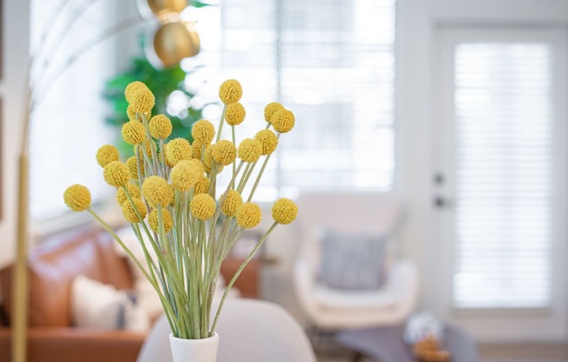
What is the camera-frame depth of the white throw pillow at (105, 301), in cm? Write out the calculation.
Edges: (71, 309), (149, 317)
True span across the view ≈ 29.7 cm
Span in pixels = √((149 - 71)² + (317 - 309)²) = 78 px
Focal length ≈ 710 px
Distance = focal length × true span / span in pixels = 710 × 29.7 / 78 = 270.3 cm
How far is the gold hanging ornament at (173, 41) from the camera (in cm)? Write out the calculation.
Edges: (153, 44), (199, 44)
True span across the view ≈ 15.5 cm
Span in pixels = 199 - 153 = 46 px
Distance = focal length × true span / span in pixels = 710 × 15.5 / 46 = 239.2 cm
